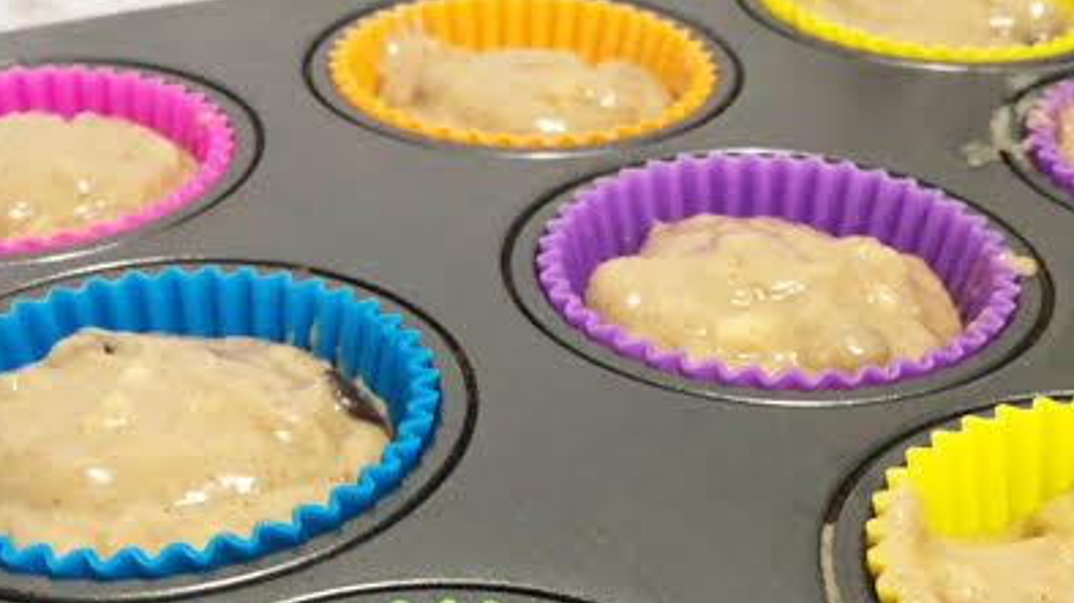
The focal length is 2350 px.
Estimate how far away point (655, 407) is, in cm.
26.9
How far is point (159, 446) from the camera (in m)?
0.27
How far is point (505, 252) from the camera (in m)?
0.29
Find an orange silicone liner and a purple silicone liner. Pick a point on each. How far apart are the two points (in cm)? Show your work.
Orange silicone liner: pixel (527, 31), depth ≈ 36.6 cm
Purple silicone liner: pixel (800, 203), depth ≈ 32.0 cm
Offset across the image ≈ 5.0 cm
Depth offset = 36.6 − 32.0 = 4.6 cm
Total distance = √(offset across the image² + depth offset²) = √(5.0² + 4.6²) = 6.8 cm
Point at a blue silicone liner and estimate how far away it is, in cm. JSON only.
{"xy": [159, 312], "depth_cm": 29.3}
